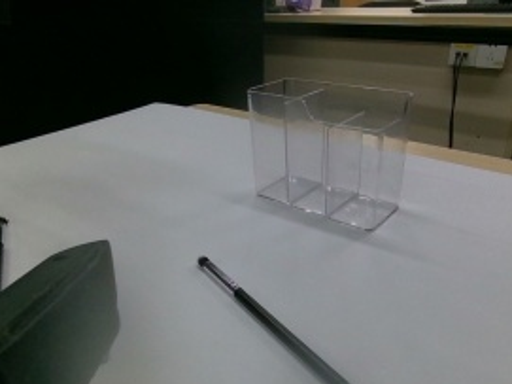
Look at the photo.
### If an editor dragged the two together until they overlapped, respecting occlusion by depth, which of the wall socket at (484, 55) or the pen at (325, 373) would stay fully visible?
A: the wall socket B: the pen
B

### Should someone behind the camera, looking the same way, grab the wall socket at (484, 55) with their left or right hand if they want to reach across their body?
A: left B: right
A

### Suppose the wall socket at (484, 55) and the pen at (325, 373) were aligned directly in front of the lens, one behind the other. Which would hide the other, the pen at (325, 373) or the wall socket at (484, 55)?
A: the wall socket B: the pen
B

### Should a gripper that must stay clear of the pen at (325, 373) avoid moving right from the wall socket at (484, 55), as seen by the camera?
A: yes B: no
B

